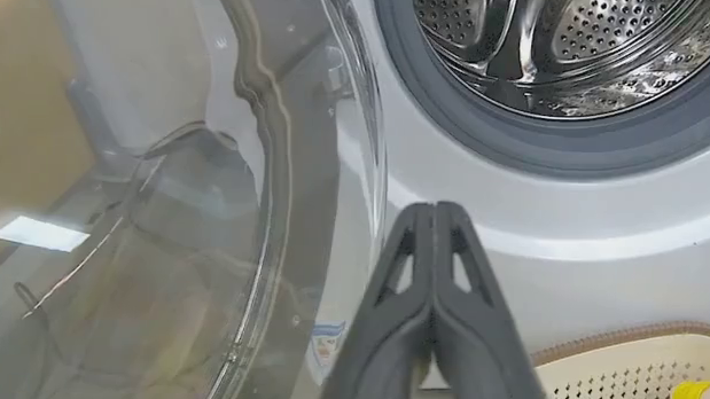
### Is pixel (585, 59) at a shallower depth than pixel (694, 373)?
No

### Who's closer to the camera, pixel (468, 53) or pixel (636, 334)?
It's pixel (636, 334).

### Pixel (523, 124) — depth?
Roughly 47.0 cm from the viewpoint.

### What's the distance to pixel (404, 63) from the camera position?
Approximately 43.9 cm.

### How far from the camera would you say pixel (669, 367) is?
Pixel (669, 367) sits about 53.3 cm away.

